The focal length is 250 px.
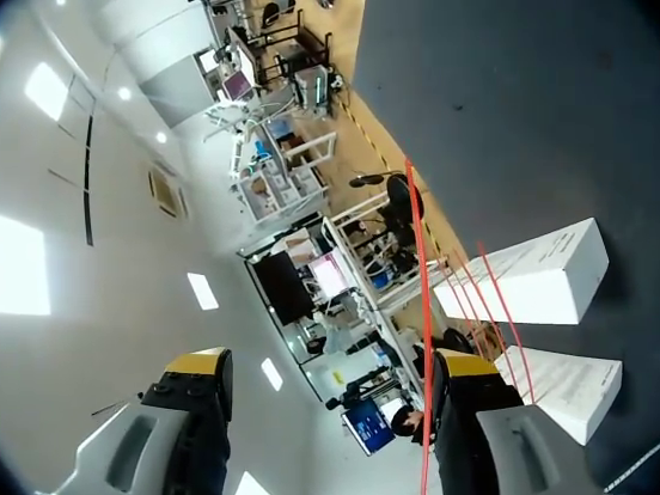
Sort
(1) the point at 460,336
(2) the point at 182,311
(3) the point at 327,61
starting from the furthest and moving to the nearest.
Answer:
(2) the point at 182,311 → (3) the point at 327,61 → (1) the point at 460,336

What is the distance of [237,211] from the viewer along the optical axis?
4.673 meters

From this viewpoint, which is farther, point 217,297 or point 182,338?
point 217,297

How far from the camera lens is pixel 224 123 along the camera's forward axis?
8.663ft

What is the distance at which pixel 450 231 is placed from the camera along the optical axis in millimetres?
1751

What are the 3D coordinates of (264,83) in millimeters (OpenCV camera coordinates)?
(-563, -1405, 1777)

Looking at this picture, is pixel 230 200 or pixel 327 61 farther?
pixel 230 200

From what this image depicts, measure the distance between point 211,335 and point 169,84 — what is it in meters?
4.987

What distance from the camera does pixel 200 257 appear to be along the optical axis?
154.15 inches

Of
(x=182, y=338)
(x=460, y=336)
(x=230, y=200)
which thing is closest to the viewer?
(x=460, y=336)

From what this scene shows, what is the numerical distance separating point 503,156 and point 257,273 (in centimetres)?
211.1

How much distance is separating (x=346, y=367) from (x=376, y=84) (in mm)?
5882

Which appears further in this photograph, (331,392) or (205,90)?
(331,392)

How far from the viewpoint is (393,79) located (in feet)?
1.224

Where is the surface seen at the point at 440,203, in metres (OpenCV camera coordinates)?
(0.217, -0.086, 0.458)

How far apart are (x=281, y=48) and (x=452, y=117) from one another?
267.6 centimetres

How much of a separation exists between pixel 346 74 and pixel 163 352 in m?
3.033

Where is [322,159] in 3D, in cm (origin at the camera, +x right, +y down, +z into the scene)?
(-10.8, -120.0, 330.4)

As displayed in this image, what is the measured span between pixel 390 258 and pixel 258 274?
63.26 inches

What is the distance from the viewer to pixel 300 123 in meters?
3.978

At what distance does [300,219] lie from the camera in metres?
5.298

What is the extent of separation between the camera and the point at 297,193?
179.05 inches

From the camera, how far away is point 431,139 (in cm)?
38.5
